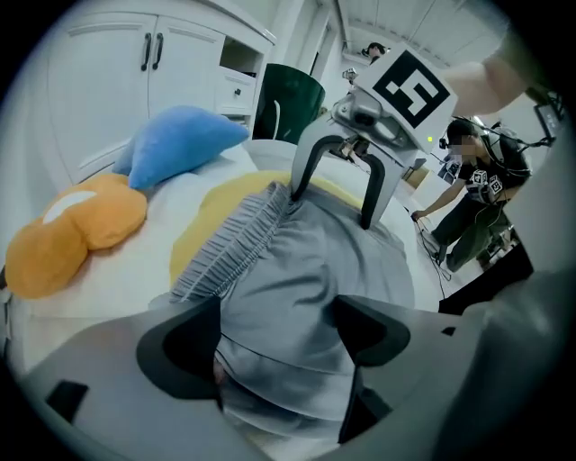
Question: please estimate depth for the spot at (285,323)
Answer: 8.9 cm

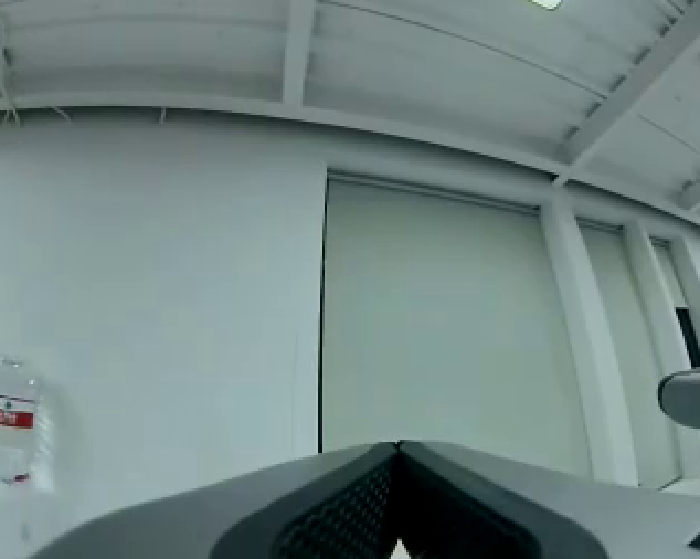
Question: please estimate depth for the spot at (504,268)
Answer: 193.0 cm

